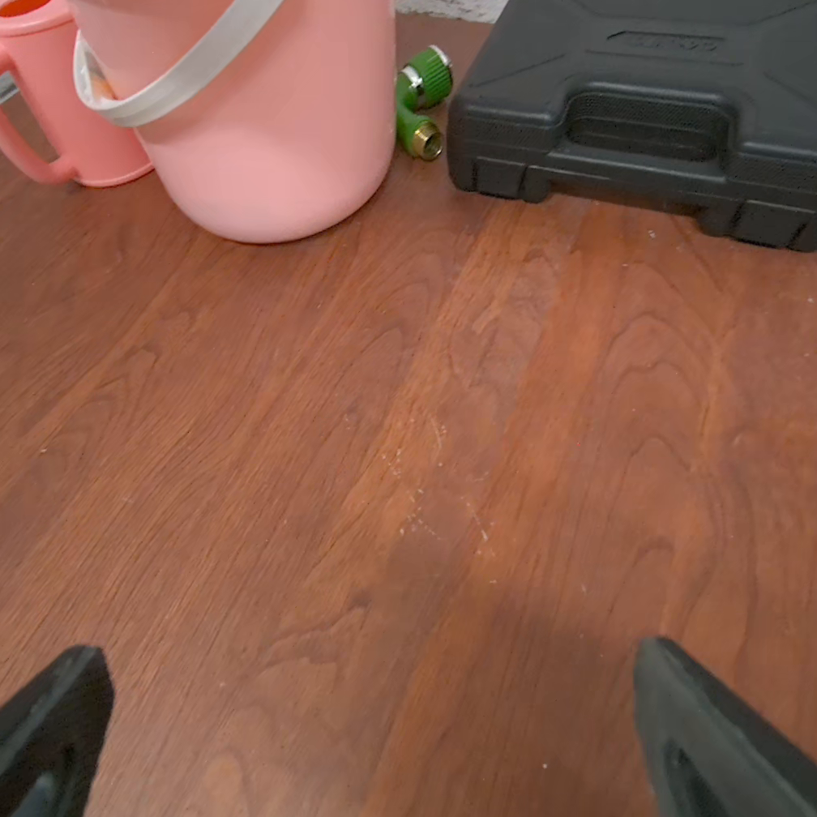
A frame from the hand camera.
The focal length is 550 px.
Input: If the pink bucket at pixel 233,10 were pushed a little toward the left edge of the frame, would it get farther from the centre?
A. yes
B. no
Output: A
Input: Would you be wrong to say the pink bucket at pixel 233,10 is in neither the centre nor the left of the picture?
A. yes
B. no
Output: A
